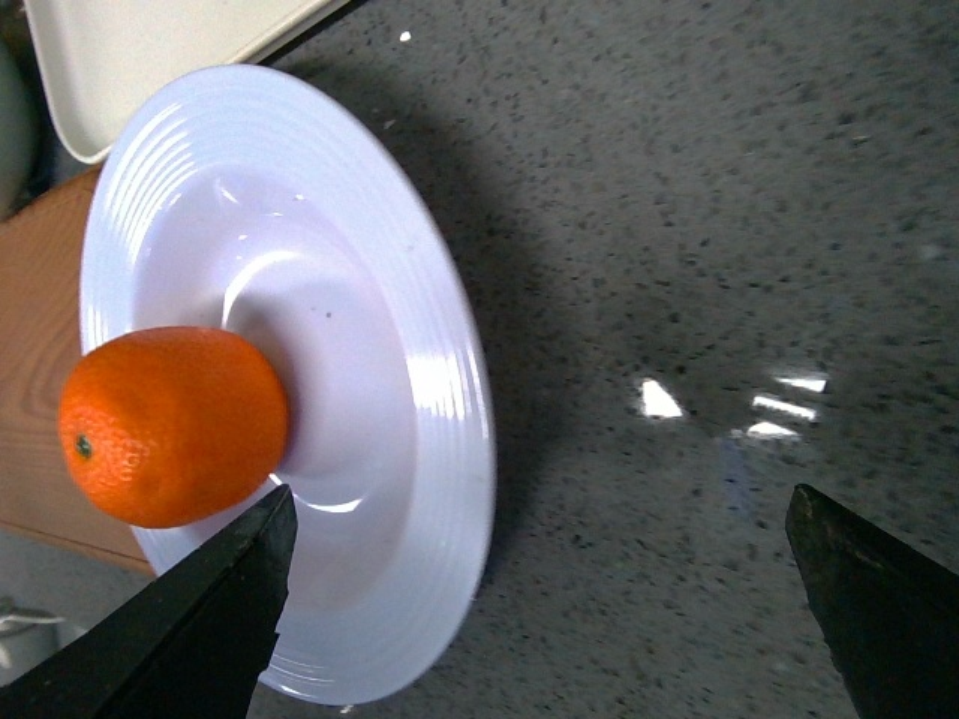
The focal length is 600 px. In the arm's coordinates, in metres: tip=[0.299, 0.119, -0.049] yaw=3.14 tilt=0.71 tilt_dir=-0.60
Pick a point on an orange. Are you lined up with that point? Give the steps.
Orange: pixel (173, 427)
Spot straight below the gripper: (661, 423)
Gap right in the picture ≈ -0.133 m
Gap up in the picture ≈ -0.010 m
Picture right, in the arm's axes = (cos(yaw), sin(yaw)) = (cos(3.14), sin(3.14)) = (-1.000, 0.002)
Picture up, in the arm's axes = (-sin(yaw), cos(yaw)) = (-0.002, -1.000)
Move = gap right × picture right + gap up × picture up = -0.133 × (-1.000, 0.002) + (-0.010) × (-0.002, -1.000) = (0.133, 0.010) m
New position = tip + move = (0.299, 0.119) + (0.133, 0.010) = (0.432, 0.129) m
Length of the move = √(0.133² + 0.010²) = 0.133 m
Lined up (within 0.02 m)? 0.133 ≥ 0.02, so no
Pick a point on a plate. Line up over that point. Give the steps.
Plate: pixel (436, 376)
Spot straight below the gripper: (661, 423)
Gap right in the picture ≈ -0.047 m
Gap up in the picture ≈ 0.012 m
Picture right, in the arm's axes = (cos(yaw), sin(yaw)) = (cos(3.14), sin(3.14)) = (-1.000, 0.002)
Picture up, in the arm's axes = (-sin(yaw), cos(yaw)) = (-0.002, -1.000)
Move = gap right × picture right + gap up × picture up = -0.047 × (-1.000, 0.002) + 0.012 × (-0.002, -1.000) = (0.047, -0.012) m
New position = tip + move = (0.299, 0.119) + (0.047, -0.012) = (0.346, 0.107) m
Length of the move = √(0.047² + (-0.012)²) = 0.049 m
Lined up to begin with (within 0.02 m)? 0.049 ≥ 0.02, so no
